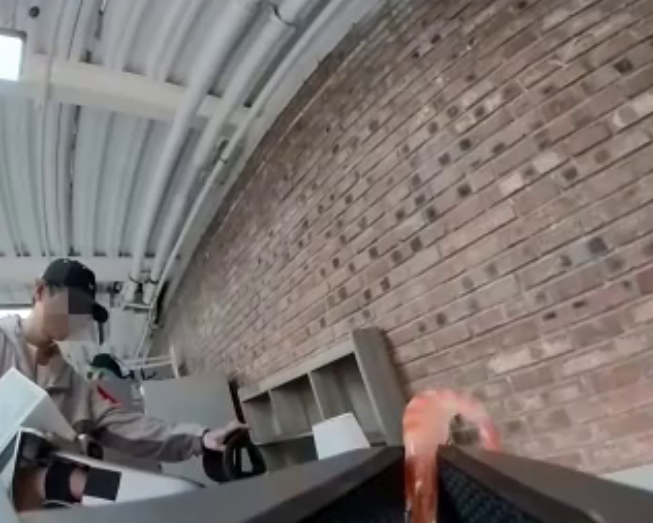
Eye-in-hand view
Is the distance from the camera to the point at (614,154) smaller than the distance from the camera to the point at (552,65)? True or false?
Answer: true
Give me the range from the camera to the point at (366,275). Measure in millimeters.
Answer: 1080
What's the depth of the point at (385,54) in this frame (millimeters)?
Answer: 1092
